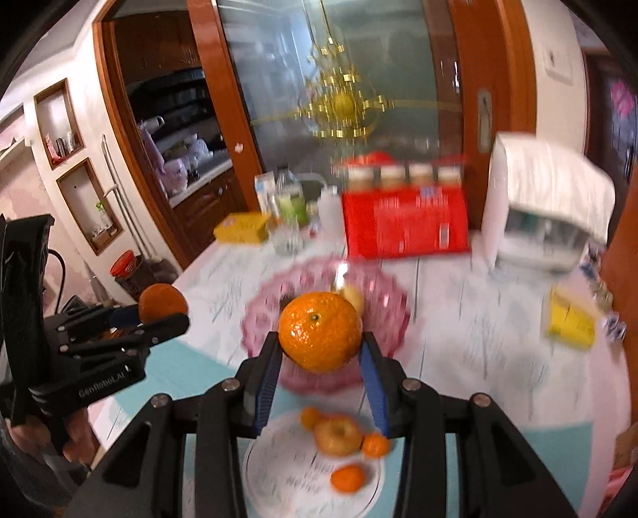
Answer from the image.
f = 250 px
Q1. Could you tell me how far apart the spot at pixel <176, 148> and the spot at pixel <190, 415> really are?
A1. 1977 millimeters

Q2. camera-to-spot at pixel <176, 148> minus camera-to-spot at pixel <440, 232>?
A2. 944 millimeters.

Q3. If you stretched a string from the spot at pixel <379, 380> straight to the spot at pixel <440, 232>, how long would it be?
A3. Close to 481 millimeters.

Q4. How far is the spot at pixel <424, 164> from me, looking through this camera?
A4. Somewhere near 453 millimeters.

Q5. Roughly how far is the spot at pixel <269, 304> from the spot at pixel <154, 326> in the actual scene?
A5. Just about 305 millimeters.

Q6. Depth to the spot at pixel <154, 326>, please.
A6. Maybe 143 millimeters.

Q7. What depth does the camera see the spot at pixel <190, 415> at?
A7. Close to 60 millimeters.

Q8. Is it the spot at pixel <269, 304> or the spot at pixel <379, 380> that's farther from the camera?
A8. That's the spot at pixel <269, 304>.

